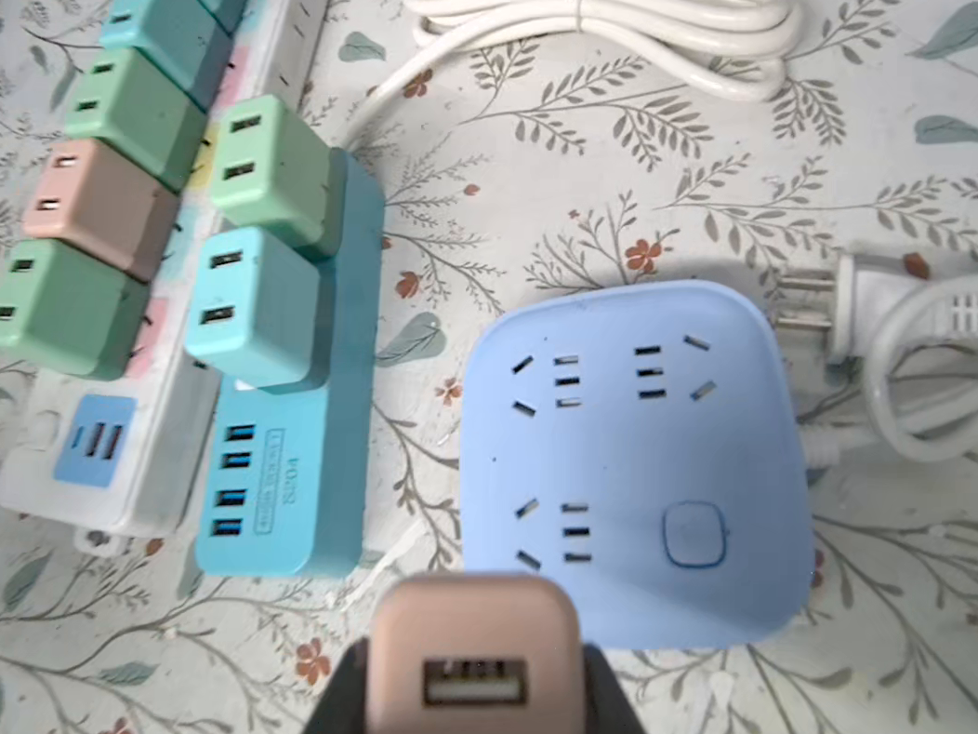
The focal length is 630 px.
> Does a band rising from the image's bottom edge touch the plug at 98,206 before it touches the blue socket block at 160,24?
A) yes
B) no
A
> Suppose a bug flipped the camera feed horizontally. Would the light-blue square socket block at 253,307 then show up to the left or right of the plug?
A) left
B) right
A
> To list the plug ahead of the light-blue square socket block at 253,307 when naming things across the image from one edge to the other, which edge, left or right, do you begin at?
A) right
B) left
B
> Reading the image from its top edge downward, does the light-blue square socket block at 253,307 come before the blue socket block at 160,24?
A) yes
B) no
B
